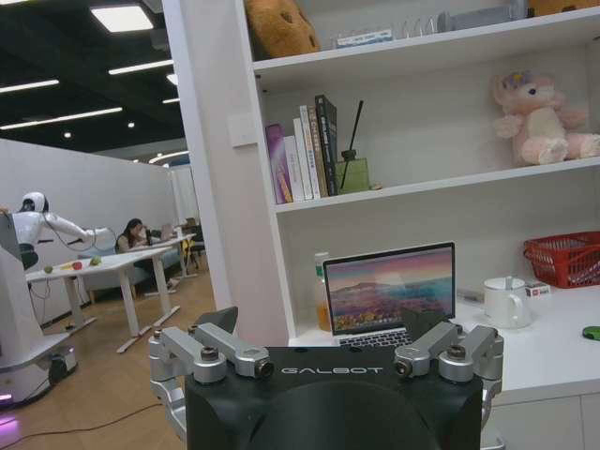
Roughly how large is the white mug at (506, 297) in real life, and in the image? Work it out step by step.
Physical span ~ 11.2 cm
Edge pixels: (506, 277), (508, 327)
Apparent span = sqrt((508 - 506)**2 + (327 - 277)**2) = 50 px
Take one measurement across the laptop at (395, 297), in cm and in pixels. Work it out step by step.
Physical span ~ 29.6 cm
Edge pixels: (329, 307), (455, 289)
Apparent span = sqrt((455 - 329)**2 + (307 - 289)**2) = 127 px
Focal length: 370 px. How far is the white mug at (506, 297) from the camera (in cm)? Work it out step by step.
Depth = focal length * physical span / apparent span = 370 * 11.2 / 50 = 82.9 cm
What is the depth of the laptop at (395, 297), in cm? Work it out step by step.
Depth = focal length * physical span / apparent span = 370 * 29.6 / 127 = 86.2 cm
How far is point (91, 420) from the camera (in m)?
2.122
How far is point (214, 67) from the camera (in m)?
1.113
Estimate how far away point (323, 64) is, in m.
0.904
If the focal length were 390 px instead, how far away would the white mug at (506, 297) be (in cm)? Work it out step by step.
Depth = focal length * physical span / apparent span = 390 * 11.2 / 50 = 87.4 cm
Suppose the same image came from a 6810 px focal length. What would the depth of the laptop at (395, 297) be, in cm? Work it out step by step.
Depth = focal length * physical span / apparent span = 6810 * 29.6 / 127 = 1587.2 cm
